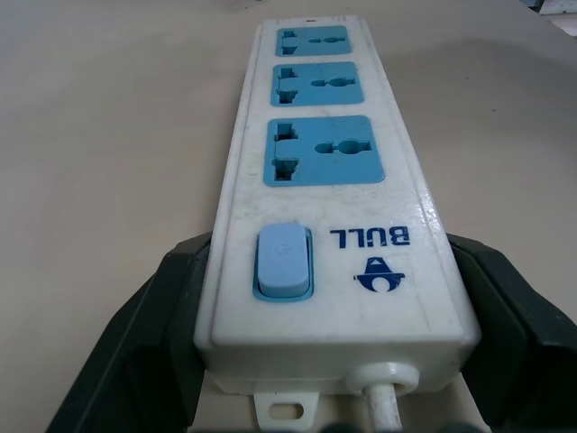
Question: I want to know how far the spot at pixel (397, 240) is from the camera. I need it in cm. Digits only.
Answer: 7.9

Question: From where this photo was taken, how far away is the spot at pixel (509, 287) (cm)? Digits only.
Answer: 6.4

Question: How far back from the lens is the spot at pixel (200, 214) (cm)? Digits only.
Answer: 13.5

Question: What depth does the camera see the spot at pixel (272, 410) at (cm)? Digits only.
Answer: 8.3

Question: Need depth of the spot at pixel (318, 65) from the camera. I need it in cm. Digits only.
Answer: 13.6

